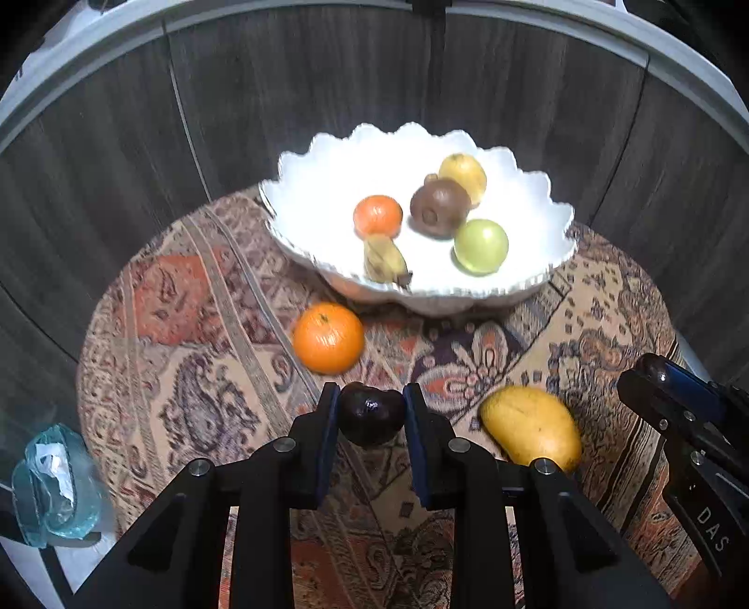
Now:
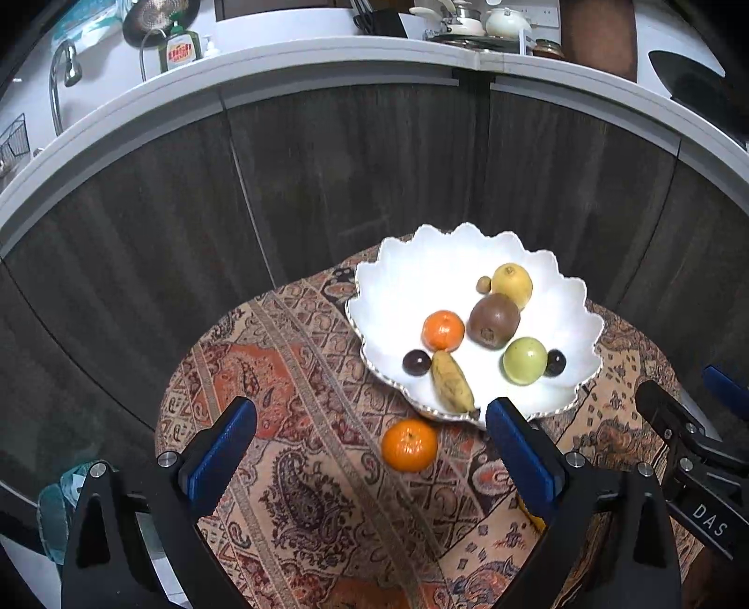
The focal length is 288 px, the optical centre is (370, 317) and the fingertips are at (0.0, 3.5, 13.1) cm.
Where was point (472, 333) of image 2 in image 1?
[414, 219]
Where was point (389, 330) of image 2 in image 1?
[315, 217]
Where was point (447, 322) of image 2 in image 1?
[381, 203]
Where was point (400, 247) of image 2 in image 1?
[334, 142]
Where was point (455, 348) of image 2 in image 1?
[394, 234]
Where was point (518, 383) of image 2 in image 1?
[474, 273]
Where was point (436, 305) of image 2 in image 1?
[371, 192]
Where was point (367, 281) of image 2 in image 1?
[292, 169]
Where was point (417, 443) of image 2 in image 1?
[333, 329]
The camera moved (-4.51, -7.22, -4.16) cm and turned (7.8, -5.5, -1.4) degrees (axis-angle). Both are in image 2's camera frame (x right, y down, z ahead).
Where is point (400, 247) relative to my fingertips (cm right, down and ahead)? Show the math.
In image 1: (334, 142)
Lens distortion: too large to triangulate
Estimated depth ~ 36.0 cm
Right of the camera ~ 3.7 cm
Down from the camera ~ -9.0 cm
Offset = (right, down, depth) - fingertips = (3.7, -9.0, 36.0) - (0.0, 3.5, 13.1) = (3.7, -12.5, 22.9) cm
Between the fingers? no
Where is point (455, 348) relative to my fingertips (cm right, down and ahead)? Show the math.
In image 1: (394, 234)
Lens distortion: small
Without the rotation = (394, 234) rotated by (-7.8, 5.5, 1.4) degrees = (423, 275)
Parallax in y = 275 - 348 = -73 px
Pixels from centre = 275 - 317 = -42 px
Depth = (focal length * move down - pixels from centre * move ahead) / parallax = (288 * (-7.22) - (-42) * (-4.16)) / (-73) = (-2079.36 - 174.72) / (-73) = -2254.08 / (-73) = 30.9 cm
Right of the camera ~ 9.4 cm
Down from the camera ~ 3.4 cm
Offset = (right, down, depth) - fingertips = (9.4, 3.4, 30.9) - (0.0, 3.5, 13.1) = (9.4, -0.1, 17.8) cm
Between the fingers? no
